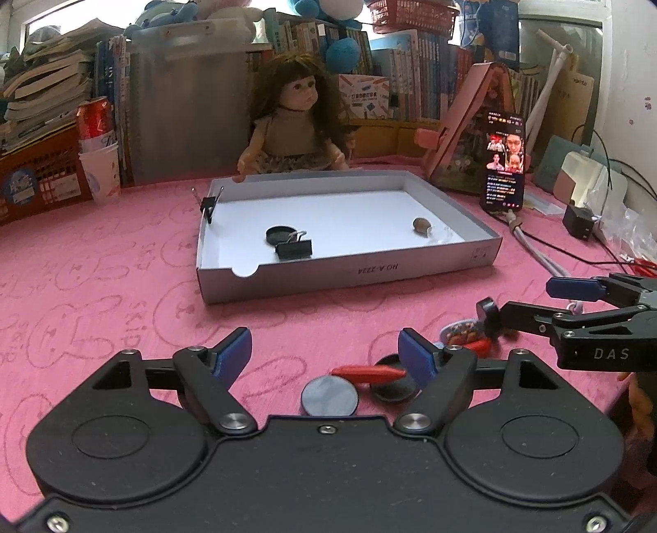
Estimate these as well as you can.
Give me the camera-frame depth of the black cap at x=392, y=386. 17.0cm
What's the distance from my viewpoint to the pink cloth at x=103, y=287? 24.1cm
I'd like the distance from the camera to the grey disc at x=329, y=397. 16.3cm
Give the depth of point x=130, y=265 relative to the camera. 27.4cm
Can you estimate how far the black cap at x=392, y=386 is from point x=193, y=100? 55.5cm
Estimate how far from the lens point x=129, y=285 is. 24.9cm
